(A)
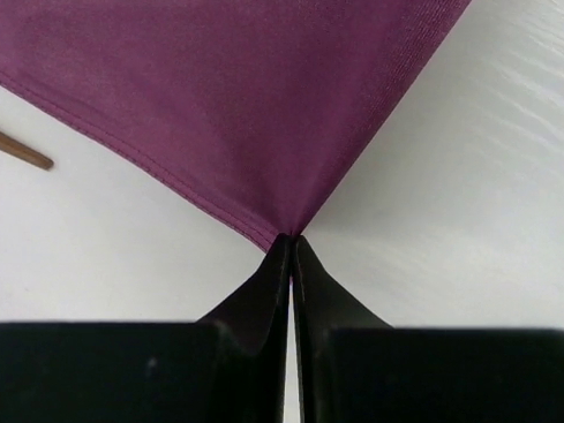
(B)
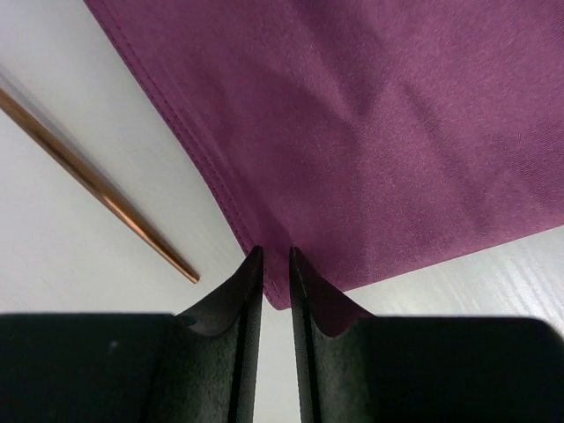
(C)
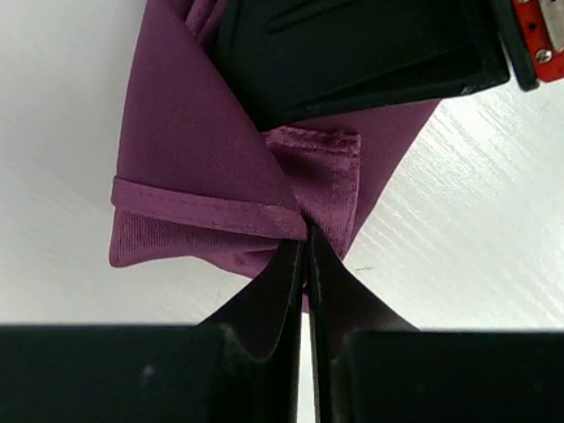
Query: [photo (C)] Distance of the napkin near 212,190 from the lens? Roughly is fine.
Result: Roughly 0.13 m
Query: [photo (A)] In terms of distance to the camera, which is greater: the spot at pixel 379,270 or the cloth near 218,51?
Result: The spot at pixel 379,270
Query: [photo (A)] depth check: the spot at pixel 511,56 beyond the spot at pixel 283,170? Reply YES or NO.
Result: NO
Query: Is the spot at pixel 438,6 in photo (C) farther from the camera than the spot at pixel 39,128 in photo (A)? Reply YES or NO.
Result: NO
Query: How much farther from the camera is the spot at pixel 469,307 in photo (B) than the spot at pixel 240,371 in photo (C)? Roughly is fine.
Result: 0.13 m
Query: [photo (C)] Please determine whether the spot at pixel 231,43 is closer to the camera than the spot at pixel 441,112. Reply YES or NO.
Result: YES
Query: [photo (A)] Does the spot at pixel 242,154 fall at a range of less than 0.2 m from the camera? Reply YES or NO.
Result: YES
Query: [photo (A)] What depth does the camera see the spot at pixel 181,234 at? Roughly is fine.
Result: Roughly 0.19 m
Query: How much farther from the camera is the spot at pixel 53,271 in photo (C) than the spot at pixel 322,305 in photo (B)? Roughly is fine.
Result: 0.10 m
